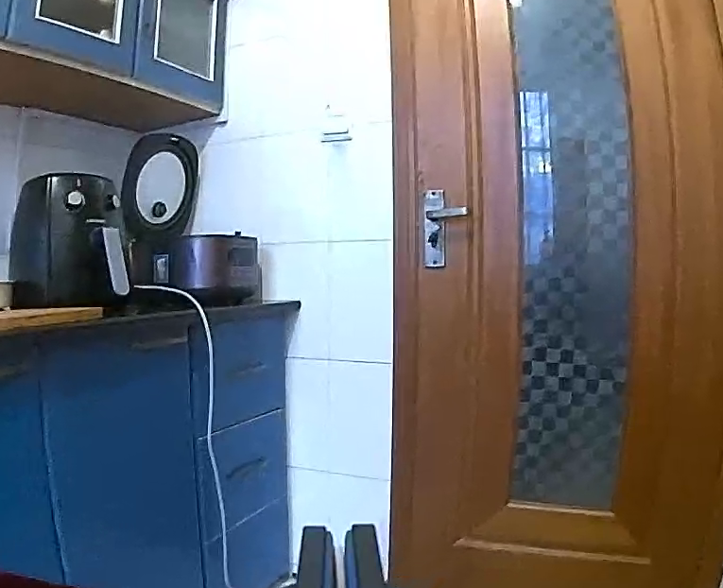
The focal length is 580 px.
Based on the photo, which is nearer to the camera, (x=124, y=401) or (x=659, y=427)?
(x=124, y=401)

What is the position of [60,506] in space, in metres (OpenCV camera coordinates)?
(-0.476, 0.320, 0.779)

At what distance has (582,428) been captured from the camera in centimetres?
121.4

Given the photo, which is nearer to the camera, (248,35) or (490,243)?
(490,243)

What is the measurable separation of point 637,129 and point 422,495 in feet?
3.268

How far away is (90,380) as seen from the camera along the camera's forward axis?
2.831 feet

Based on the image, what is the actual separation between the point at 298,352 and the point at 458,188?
0.579 m

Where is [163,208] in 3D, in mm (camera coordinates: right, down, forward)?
(-518, -239, 1464)

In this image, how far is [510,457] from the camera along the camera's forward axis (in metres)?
1.266

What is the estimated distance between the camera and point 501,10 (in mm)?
1250

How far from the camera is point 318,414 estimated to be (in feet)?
4.808

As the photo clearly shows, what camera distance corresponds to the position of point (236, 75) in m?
1.534

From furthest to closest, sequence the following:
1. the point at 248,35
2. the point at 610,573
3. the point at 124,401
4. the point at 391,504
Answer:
the point at 248,35
the point at 391,504
the point at 610,573
the point at 124,401

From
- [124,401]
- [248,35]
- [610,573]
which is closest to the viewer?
[124,401]

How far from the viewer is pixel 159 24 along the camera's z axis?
127.1cm

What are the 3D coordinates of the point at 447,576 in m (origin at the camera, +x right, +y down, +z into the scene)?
(0.222, 0.692, 1.307)

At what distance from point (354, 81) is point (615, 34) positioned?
65.1 cm

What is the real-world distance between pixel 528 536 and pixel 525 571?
94mm

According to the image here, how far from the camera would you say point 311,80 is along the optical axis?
145.3 cm

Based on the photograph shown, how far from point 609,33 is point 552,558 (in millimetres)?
1242

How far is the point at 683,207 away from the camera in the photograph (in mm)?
1123

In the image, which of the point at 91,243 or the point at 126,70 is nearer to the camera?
the point at 91,243

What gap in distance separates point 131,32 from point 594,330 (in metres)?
1.241
